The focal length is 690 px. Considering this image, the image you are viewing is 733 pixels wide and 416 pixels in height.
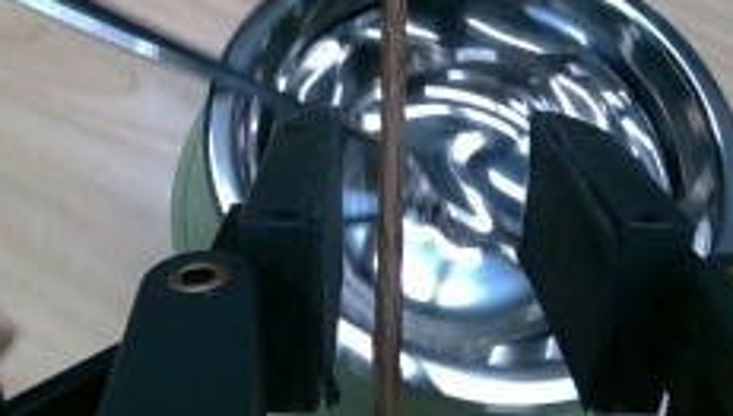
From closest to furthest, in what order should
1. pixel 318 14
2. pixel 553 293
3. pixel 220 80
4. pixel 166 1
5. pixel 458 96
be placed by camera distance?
pixel 553 293 → pixel 220 80 → pixel 318 14 → pixel 458 96 → pixel 166 1

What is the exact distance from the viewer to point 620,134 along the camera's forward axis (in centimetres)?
20.0

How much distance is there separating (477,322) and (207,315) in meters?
0.121

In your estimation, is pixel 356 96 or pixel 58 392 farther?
pixel 356 96

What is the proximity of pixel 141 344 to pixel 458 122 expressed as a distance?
0.538 feet

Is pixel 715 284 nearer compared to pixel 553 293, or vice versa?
pixel 715 284

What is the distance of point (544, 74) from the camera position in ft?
0.693

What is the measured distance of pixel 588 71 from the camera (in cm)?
20.6

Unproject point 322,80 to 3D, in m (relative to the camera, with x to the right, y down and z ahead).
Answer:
(-0.013, -0.037, 0.197)

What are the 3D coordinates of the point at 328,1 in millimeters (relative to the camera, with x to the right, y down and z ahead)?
(-11, -60, 196)

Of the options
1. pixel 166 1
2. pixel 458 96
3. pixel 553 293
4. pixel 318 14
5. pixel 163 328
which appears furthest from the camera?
pixel 166 1

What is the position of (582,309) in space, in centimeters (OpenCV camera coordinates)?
(2.6, 1.2, 8.5)

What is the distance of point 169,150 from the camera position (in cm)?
22.4

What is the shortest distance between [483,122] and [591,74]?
1.40 inches

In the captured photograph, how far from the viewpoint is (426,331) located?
0.164 meters

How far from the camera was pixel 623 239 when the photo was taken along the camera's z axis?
0.075 meters

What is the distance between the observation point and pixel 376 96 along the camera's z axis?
207 mm

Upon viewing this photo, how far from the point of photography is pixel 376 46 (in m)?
0.207

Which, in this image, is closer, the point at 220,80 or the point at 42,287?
the point at 220,80

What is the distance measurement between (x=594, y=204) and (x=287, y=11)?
129 millimetres

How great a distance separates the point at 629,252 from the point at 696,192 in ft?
0.384

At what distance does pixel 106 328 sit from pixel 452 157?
0.112m

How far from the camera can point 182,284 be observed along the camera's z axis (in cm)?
7.3
